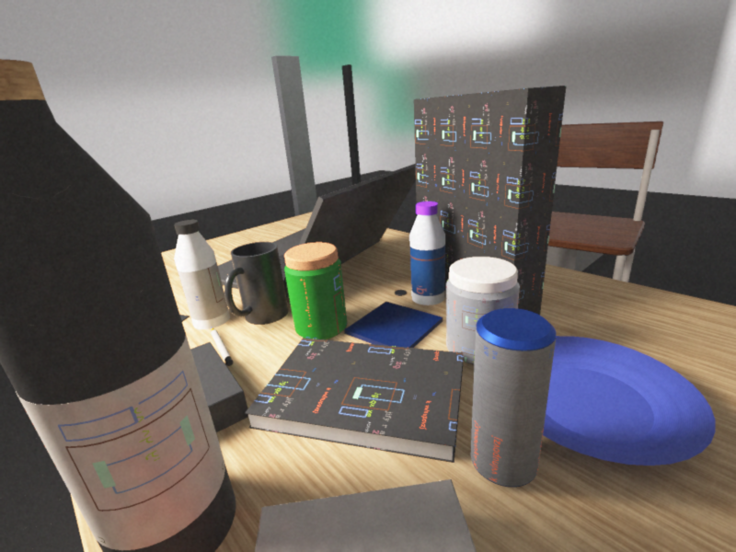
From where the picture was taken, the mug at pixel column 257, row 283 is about 546 mm away.
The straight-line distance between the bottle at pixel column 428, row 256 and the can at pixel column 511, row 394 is 311 mm.
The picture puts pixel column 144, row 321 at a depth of 209 mm.
